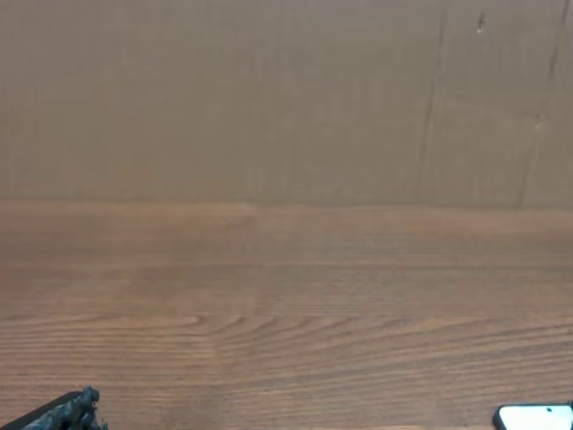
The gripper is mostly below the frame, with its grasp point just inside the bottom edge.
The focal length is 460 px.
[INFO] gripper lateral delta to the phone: right: 0.142 m
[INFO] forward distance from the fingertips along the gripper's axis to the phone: 0.152 m
